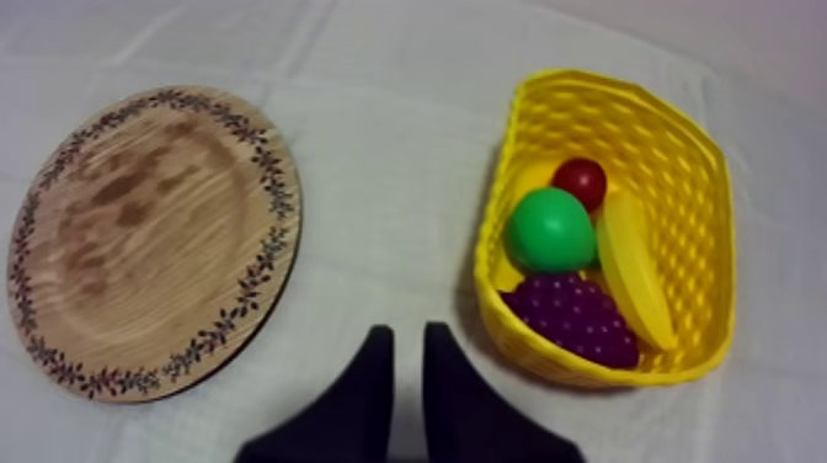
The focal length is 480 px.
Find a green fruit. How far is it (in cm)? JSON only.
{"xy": [550, 230], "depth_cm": 32.5}
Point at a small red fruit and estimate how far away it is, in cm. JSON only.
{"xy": [581, 180], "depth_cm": 35.8}
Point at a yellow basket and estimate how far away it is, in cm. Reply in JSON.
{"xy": [689, 160], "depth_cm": 33.5}
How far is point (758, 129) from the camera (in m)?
0.466
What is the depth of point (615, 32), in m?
0.500
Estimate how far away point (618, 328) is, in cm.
31.4
